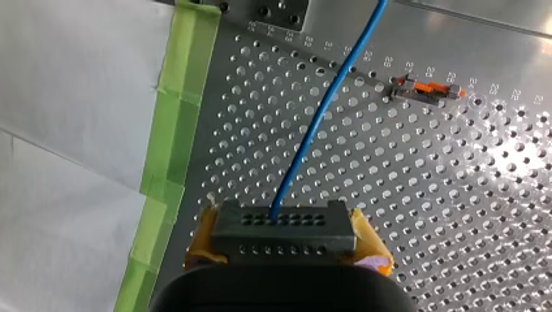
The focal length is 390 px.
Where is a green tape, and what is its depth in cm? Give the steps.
Location: (182, 79)
Endpoints: (147, 155), (188, 163)
Span in the image = sqrt((188 - 147)^2 + (163 - 155)^2) = 42 px
Actual span: about 4.8 cm
Depth = focal length * actual span / span in the image = 390 * 4.8 / 42 = 44.6 cm
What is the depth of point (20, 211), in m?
0.500
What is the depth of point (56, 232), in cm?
49.2
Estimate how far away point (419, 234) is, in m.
0.401
